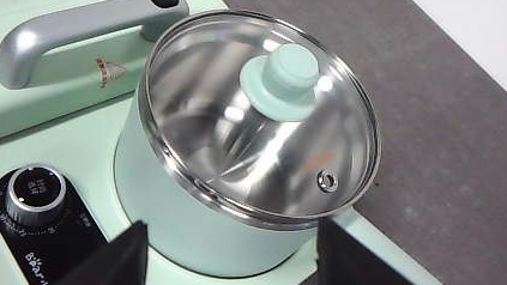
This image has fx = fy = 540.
I'm aiming for the lid at (258, 116): left or right from here?
Right
